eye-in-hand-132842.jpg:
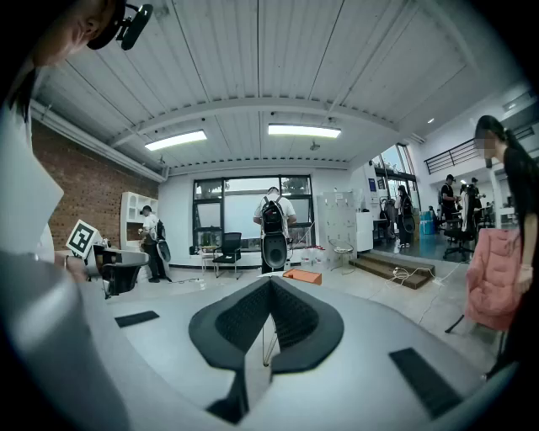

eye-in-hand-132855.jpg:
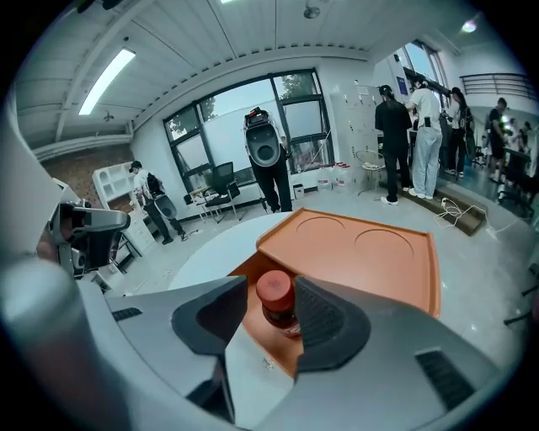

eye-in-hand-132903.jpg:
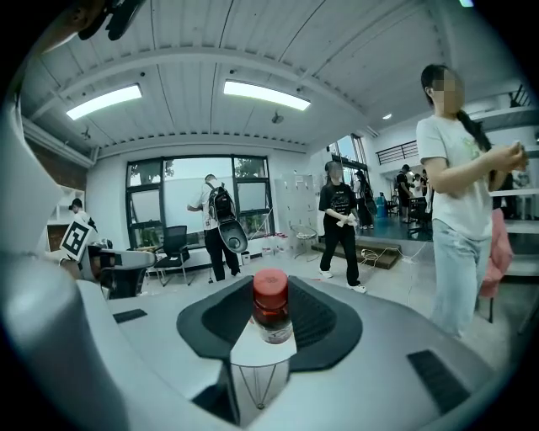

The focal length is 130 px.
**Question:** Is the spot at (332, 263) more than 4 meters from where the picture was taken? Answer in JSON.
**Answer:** {"result": false}

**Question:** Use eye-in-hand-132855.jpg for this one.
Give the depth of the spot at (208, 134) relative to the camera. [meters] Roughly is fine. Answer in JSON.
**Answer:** {"result_m": 2.4}

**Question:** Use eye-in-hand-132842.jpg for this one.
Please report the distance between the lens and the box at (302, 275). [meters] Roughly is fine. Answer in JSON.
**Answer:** {"result_m": 0.9}

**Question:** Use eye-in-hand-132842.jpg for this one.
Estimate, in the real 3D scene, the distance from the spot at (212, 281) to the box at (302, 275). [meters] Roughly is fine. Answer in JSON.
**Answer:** {"result_m": 2.4}

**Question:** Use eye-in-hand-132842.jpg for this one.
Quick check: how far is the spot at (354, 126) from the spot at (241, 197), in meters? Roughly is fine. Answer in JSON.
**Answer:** {"result_m": 3.4}

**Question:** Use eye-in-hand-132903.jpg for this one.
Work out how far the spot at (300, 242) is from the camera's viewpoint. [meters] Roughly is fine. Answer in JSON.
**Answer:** {"result_m": 3.0}

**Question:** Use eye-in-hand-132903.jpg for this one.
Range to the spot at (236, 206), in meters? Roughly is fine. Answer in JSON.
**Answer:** {"result_m": 3.1}

